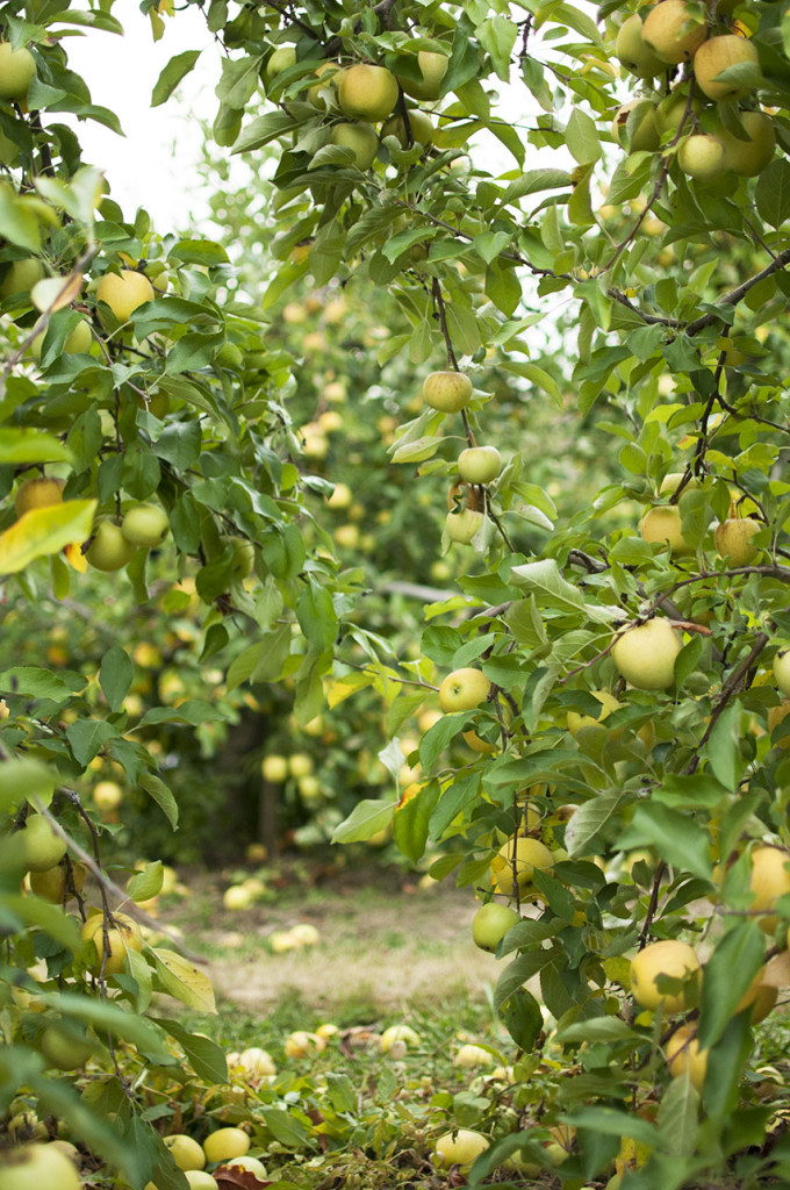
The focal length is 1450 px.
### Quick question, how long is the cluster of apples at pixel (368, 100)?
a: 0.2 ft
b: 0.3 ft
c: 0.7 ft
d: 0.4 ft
c

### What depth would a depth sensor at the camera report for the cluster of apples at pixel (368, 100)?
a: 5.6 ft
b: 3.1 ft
a

